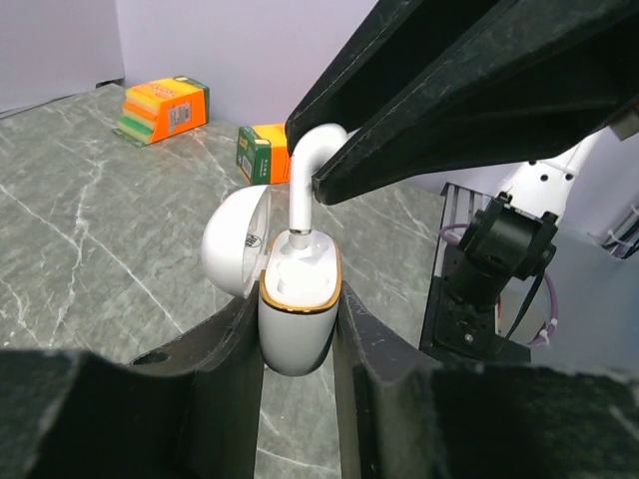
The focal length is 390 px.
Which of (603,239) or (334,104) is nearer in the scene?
(334,104)

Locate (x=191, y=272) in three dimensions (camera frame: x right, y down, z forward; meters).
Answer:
(-0.147, 0.036, 0.453)

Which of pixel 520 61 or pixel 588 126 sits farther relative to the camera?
pixel 588 126

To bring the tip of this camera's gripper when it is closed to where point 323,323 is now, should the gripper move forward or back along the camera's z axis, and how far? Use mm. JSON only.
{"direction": "back", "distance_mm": 38}

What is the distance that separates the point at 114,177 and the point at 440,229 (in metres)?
0.499

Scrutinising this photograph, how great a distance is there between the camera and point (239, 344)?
0.289 feet

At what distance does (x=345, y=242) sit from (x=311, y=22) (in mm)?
387

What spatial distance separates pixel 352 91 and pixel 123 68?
0.909 metres

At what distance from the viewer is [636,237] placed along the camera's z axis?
632mm

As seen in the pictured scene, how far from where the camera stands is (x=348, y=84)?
97mm

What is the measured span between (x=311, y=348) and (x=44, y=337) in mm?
355

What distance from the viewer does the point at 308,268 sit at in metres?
0.114

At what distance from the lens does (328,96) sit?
9.8 centimetres

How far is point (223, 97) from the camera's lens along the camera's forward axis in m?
0.787

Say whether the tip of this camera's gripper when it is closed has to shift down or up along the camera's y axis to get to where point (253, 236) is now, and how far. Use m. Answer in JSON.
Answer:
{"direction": "up", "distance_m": 0.020}

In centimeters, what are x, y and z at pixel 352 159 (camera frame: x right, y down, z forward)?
(0.9, -2.0, 9.6)

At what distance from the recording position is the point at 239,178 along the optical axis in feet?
2.036

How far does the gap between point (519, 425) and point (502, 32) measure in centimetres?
7.1

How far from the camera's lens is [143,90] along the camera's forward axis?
0.645m

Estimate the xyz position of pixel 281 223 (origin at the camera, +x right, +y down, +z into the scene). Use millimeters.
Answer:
(-53, -27, 554)

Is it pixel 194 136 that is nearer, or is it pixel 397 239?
pixel 397 239

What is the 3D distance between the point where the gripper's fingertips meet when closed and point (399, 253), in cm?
42.0

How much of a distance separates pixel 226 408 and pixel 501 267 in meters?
0.400

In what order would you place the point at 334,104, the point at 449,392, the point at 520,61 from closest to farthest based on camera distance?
the point at 449,392 → the point at 520,61 → the point at 334,104

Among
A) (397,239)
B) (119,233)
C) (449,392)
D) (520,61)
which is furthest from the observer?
(397,239)

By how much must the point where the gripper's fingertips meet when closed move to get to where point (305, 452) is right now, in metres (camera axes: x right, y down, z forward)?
(-0.005, 0.159, 0.177)

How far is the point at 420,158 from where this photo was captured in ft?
0.357
